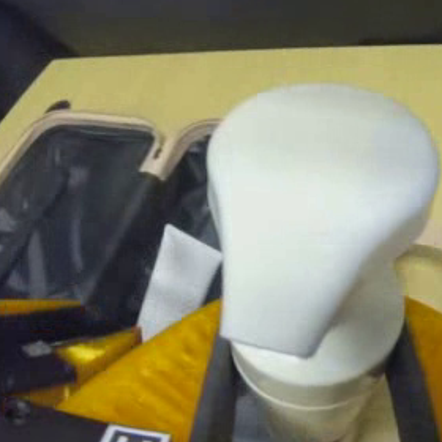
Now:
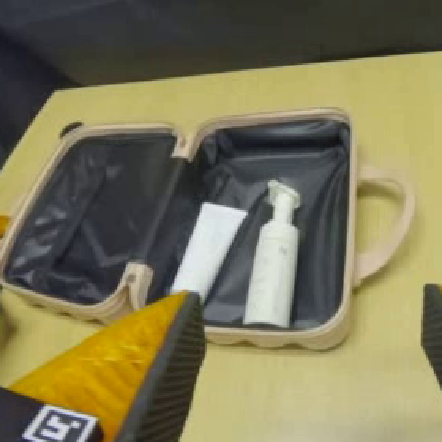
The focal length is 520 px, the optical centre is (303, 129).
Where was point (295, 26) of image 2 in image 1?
out of view
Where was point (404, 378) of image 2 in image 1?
out of view
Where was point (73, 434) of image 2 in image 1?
on the gripper
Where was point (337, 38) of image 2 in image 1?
[387, 13]
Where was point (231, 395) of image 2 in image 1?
out of view
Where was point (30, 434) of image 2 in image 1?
on the gripper
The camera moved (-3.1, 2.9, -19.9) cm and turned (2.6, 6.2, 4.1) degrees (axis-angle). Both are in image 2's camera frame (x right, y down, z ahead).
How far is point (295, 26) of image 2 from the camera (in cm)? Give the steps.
In image 1: out of view, so can't triangulate
Estimated depth ≈ 83.9 cm
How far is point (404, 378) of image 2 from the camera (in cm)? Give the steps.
In image 1: out of view, so can't triangulate
Estimated depth ≈ 44.4 cm
